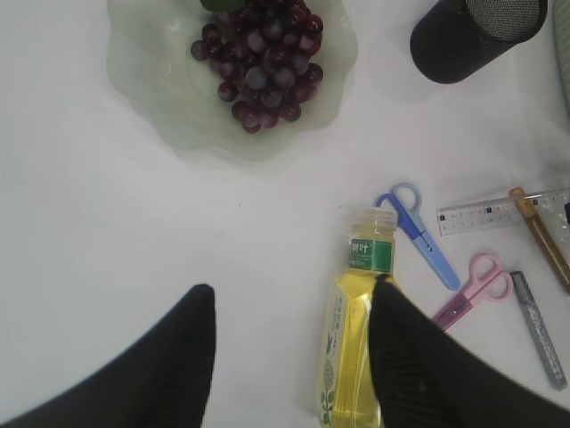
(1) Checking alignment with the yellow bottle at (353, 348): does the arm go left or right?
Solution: right
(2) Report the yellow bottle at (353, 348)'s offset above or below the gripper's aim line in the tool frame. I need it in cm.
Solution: down by 18.4cm
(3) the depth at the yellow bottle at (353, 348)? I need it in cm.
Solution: 38.1cm
